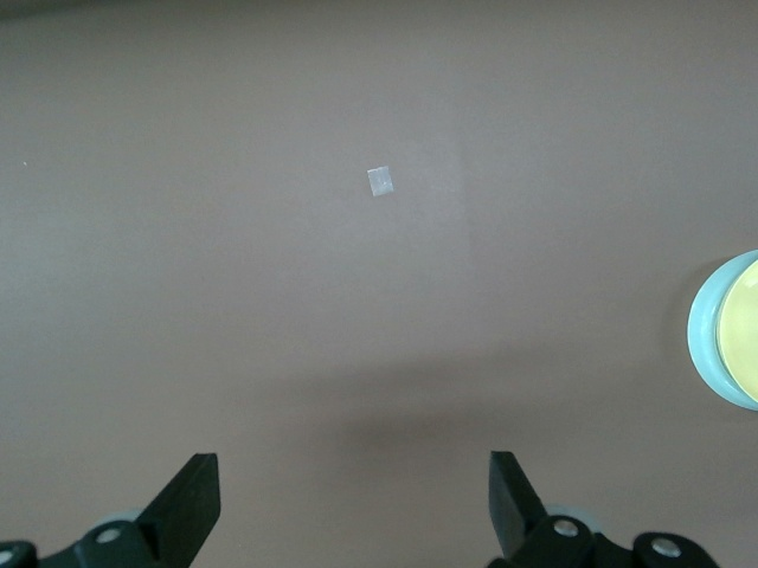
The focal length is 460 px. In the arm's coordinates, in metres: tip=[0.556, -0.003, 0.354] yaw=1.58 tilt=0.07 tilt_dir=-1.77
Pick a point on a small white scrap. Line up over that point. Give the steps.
Small white scrap: at (380, 180)
Where the gripper would land: (397, 320)
Gap right in the image ≈ -0.015 m
Gap up in the image ≈ 0.158 m
Image right, in the arm's axes = (cos(yaw), sin(yaw)) = (cos(1.58), sin(1.58)) = (-0.009, 1.000)
Image up, in the arm's axes = (-sin(yaw), cos(yaw)) = (-1.000, -0.009)
Move = gap right × image right + gap up × image up = -0.015 × (-0.009, 1.000) + 0.158 × (-1.000, -0.009) = (-0.158, -0.016) m
Target = tip + move = (0.556, -0.003) + (-0.158, -0.016) = (0.398, -0.019) m
Length of the move = √((-0.158)² + (-0.016)²) = 0.159 m
Lined up to begin with (within 0.02 m)? 0.159 ≥ 0.02, so no
